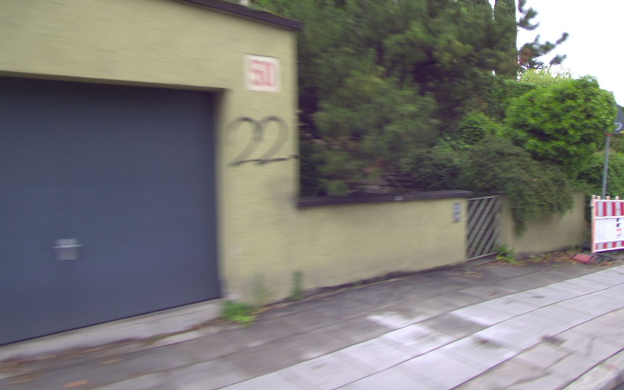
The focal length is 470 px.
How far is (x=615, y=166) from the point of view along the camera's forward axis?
8.95 metres

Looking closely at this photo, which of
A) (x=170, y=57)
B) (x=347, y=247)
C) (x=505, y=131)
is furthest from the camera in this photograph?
(x=505, y=131)

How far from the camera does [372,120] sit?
4.80 m

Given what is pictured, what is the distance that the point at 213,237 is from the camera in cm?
504

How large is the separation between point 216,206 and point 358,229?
1.75 meters

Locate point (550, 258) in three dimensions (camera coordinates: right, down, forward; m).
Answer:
(4.10, 1.05, 7.85)

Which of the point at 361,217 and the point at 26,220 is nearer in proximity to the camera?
the point at 26,220

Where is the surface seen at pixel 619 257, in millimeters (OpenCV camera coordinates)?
(5488, 1071, 8049)

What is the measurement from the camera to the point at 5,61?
3696 millimetres

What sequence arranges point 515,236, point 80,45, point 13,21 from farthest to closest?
point 515,236 → point 80,45 → point 13,21

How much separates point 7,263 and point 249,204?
2.06 m

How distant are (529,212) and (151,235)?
5666 mm

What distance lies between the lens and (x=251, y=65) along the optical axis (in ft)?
16.0

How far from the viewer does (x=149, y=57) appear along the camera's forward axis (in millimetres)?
4286

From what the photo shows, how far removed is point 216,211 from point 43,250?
5.08 ft

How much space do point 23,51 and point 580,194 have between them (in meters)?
9.17

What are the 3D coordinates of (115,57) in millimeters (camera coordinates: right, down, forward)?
(-1648, -1126, 4142)

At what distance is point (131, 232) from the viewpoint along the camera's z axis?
459cm

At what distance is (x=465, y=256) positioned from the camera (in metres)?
6.99

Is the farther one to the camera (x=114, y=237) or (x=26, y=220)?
(x=114, y=237)

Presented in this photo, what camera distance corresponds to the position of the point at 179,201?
4.83 m

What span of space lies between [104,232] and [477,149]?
6234 millimetres

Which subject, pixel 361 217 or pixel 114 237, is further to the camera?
pixel 361 217
